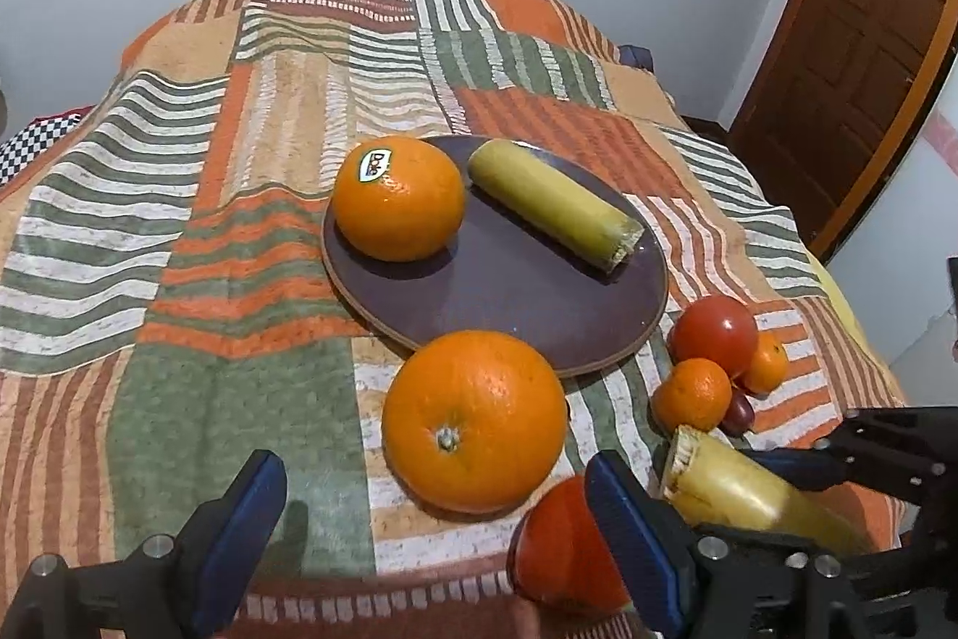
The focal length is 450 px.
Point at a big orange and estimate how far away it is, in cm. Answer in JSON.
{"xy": [474, 422], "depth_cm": 13.0}
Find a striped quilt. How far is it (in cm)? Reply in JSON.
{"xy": [161, 247], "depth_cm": 22.1}
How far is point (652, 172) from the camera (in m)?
0.315
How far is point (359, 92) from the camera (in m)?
0.323
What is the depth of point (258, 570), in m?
0.130
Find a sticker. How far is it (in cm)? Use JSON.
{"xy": [374, 166], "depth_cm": 19.2}
